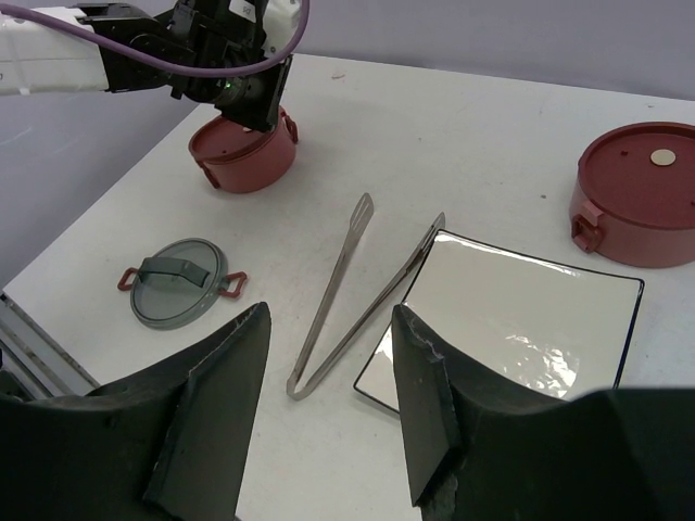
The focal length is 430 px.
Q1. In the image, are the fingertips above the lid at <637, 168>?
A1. No.

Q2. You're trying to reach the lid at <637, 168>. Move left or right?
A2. Going by the photo, right.

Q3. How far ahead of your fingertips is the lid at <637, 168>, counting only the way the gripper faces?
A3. 27 cm in the pointing direction.

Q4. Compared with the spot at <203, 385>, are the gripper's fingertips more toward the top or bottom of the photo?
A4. The gripper's fingertips are nearer the top of the photo than the spot at <203, 385>.

